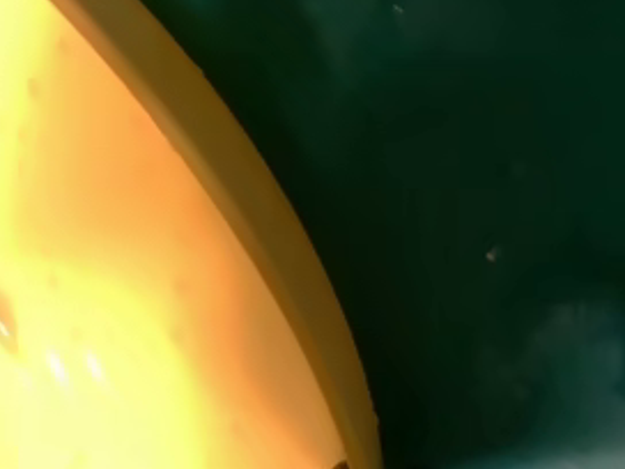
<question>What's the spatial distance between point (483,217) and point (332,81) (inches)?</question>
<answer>That's roughly 0.8 in.</answer>
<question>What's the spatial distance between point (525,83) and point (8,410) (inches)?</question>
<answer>That's roughly 3.7 in.</answer>
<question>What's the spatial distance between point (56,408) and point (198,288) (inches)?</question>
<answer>That's roughly 1.5 in.</answer>
